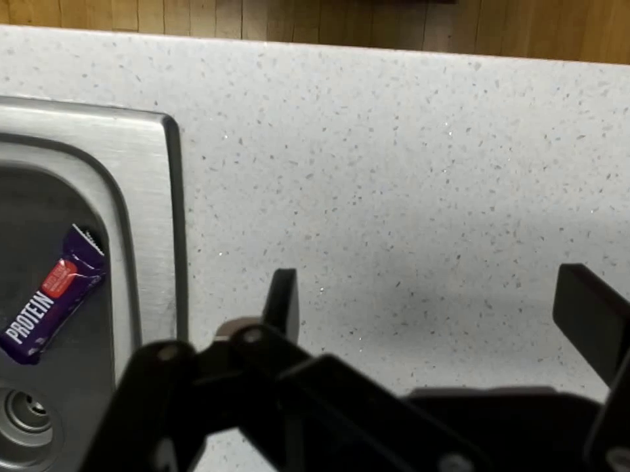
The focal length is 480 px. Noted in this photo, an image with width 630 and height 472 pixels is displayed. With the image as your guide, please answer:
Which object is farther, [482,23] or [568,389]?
[482,23]

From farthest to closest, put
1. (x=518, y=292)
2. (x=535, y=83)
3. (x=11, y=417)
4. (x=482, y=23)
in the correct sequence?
1. (x=482, y=23)
2. (x=11, y=417)
3. (x=518, y=292)
4. (x=535, y=83)

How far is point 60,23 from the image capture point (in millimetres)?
1117

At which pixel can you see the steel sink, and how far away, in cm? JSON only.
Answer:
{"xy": [149, 196], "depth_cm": 28.9}

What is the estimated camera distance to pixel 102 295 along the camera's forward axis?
1.475 ft

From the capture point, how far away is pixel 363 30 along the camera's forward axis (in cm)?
107.3

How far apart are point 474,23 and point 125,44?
0.973 metres

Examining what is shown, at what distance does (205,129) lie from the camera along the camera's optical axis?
280 mm

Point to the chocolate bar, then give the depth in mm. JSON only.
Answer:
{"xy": [52, 299], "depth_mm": 436}

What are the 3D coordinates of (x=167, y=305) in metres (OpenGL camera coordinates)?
(-0.092, -0.043, -0.305)

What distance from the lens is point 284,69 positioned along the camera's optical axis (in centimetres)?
26.8

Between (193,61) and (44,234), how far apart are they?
0.260 metres

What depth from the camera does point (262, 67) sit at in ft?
0.883

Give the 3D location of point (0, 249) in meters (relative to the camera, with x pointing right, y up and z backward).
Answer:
(-0.284, -0.012, -0.447)

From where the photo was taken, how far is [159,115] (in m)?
0.278

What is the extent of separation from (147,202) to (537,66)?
23.6 centimetres

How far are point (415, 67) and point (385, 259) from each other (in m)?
0.112

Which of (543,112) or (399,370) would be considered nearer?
(543,112)

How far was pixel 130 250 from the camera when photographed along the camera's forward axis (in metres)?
0.300
